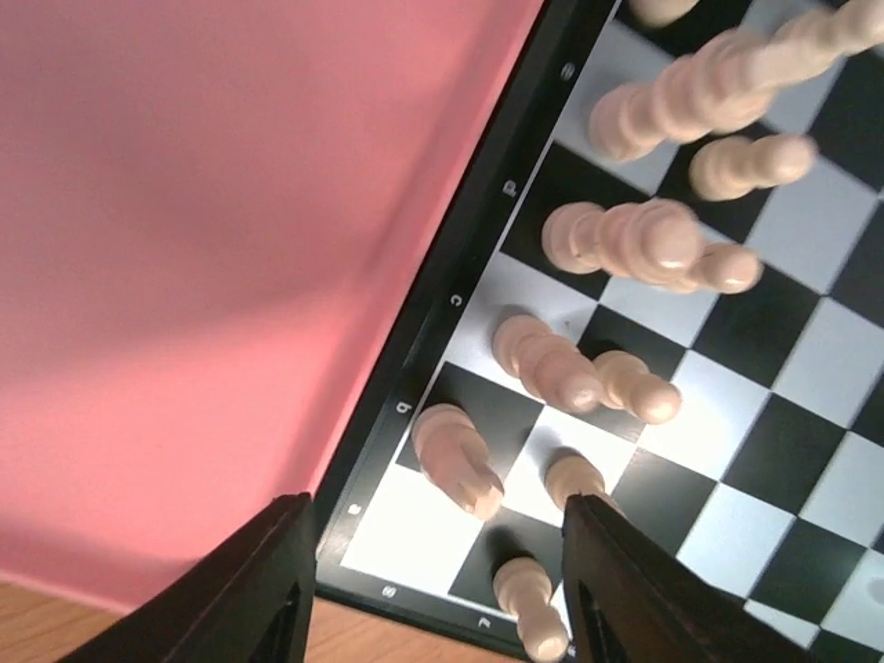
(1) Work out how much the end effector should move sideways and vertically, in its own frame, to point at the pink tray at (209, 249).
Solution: Left: 6.1 centimeters; up: 3.2 centimeters.
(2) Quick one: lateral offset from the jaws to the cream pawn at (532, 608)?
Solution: Right: 2.4 centimeters.
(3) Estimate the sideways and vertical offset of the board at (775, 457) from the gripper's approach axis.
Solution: Right: 10.3 centimeters; down: 3.2 centimeters.
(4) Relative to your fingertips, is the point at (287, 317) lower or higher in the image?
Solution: Higher.
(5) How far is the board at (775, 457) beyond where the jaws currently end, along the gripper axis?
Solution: Approx. 6.2 centimeters.
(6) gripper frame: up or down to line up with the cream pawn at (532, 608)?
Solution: Down.
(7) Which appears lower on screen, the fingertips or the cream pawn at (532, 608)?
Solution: The cream pawn at (532, 608).
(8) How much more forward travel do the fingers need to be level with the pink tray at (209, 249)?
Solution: Approx. 6.5 centimeters.
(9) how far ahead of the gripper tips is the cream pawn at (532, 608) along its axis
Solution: Approx. 2.6 centimeters.
